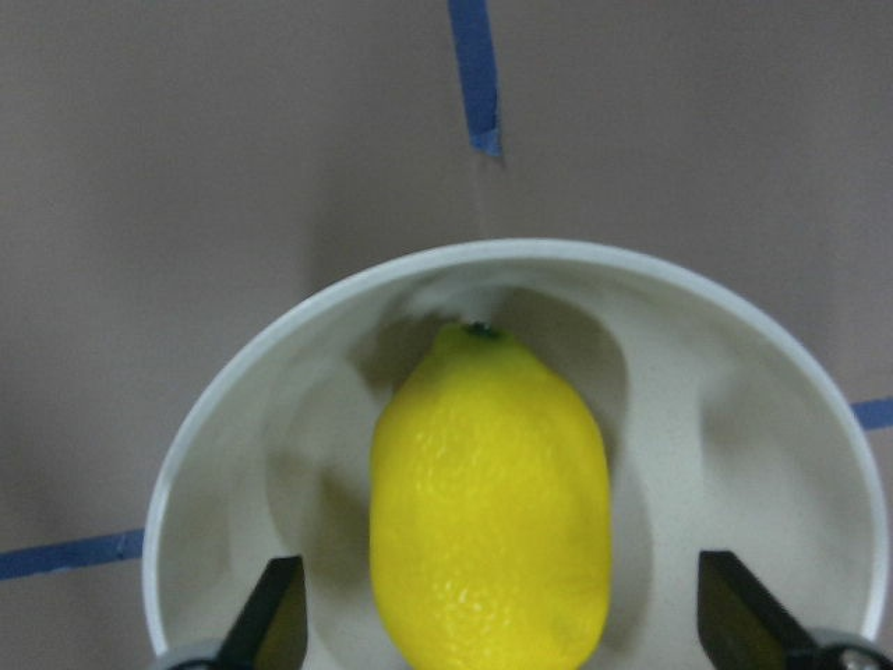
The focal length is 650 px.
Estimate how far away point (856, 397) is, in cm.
19.7
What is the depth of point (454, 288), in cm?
18.7
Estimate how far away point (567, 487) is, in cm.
14.6
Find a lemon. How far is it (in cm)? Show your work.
Position in the image: (491, 512)
Edge pixels: (371, 496), (609, 496)
Size in the image = 609 - 371 = 238 px
Actual size ≈ 5.7 cm
Depth = focal length × actual size / size in the image = 650 × 5.7 / 238 = 15.6 cm
